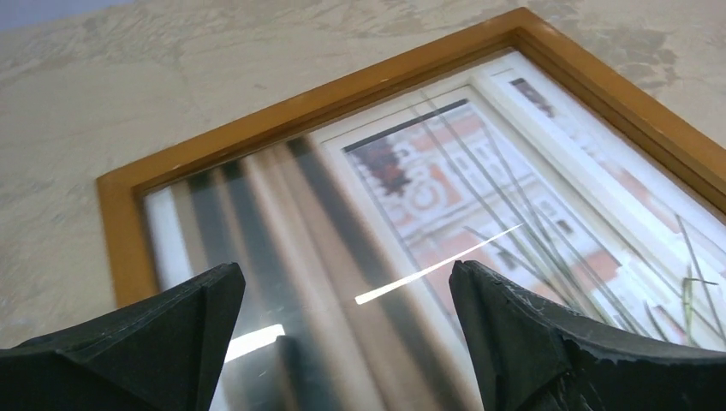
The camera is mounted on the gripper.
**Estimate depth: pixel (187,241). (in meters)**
0.222 m.

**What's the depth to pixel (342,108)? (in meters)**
That's 0.261 m.

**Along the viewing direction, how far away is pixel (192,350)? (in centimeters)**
Around 10.8 cm.

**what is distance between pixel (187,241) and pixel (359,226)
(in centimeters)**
I'd say 10.5 cm.

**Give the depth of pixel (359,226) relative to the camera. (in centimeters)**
The depth is 22.2 cm.

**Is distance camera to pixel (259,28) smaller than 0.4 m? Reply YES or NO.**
YES

